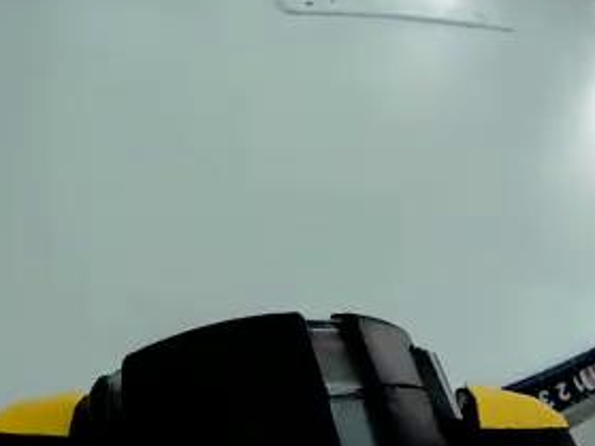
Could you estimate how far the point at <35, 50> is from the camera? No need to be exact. Approximately 33 cm
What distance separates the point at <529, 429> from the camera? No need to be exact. Approximately 8 cm
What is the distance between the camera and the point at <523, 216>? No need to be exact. Approximately 25 cm
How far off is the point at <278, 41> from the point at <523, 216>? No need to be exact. Approximately 26 cm
